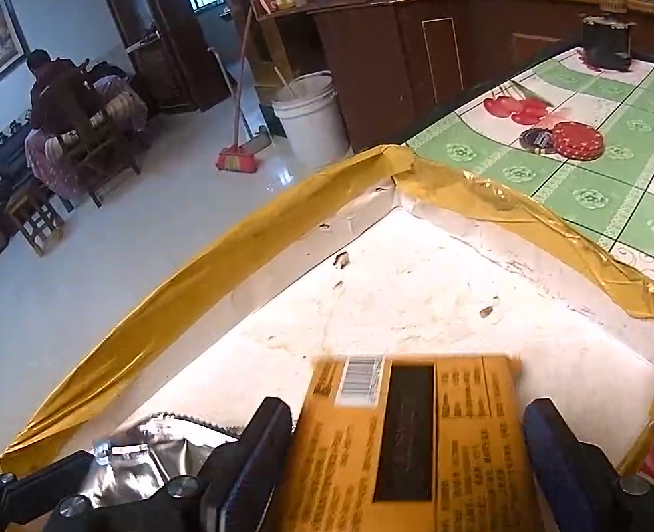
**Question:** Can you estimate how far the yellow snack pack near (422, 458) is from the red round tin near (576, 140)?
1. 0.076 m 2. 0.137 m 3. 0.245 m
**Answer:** 3.

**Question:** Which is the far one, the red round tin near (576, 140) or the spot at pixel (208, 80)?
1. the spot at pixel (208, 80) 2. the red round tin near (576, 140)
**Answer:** 1.

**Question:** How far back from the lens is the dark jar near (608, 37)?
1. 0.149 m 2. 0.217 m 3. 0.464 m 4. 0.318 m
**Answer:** 4.

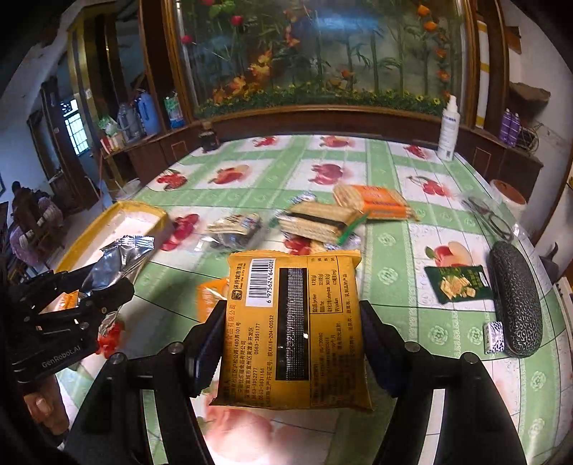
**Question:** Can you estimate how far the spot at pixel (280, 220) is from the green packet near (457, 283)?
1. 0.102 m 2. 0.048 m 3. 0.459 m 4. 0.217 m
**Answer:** 4.

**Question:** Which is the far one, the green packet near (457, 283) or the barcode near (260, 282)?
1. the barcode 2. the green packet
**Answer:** 2.

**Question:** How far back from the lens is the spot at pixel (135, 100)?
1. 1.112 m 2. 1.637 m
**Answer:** 1.

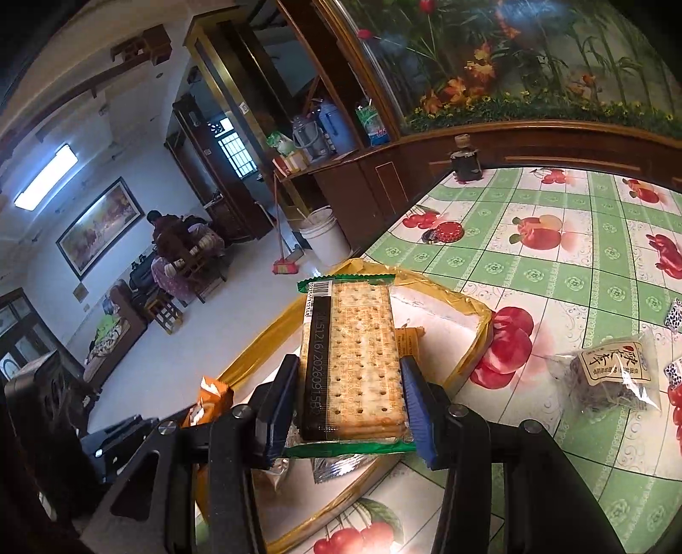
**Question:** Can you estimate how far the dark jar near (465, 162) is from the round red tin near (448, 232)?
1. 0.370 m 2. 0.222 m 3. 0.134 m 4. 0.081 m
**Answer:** 2.

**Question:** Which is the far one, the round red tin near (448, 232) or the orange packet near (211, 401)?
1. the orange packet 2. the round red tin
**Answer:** 2.

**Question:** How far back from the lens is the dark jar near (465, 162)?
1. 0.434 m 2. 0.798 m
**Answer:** 1.

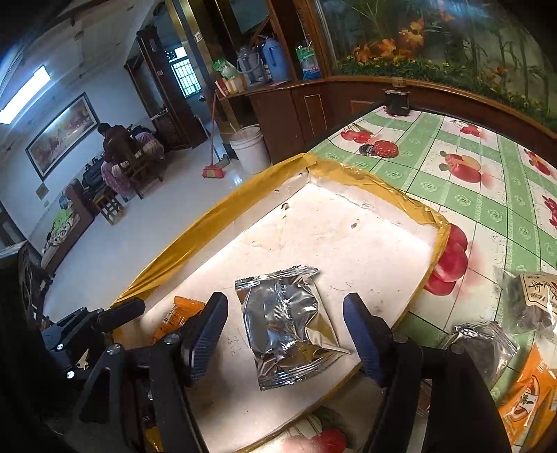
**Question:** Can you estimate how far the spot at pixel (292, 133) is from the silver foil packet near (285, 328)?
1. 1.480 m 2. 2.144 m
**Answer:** 1.

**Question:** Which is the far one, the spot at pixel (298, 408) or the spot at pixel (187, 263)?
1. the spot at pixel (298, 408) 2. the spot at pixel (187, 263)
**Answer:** 2.

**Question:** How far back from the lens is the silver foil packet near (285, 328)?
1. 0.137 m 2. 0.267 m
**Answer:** 1.

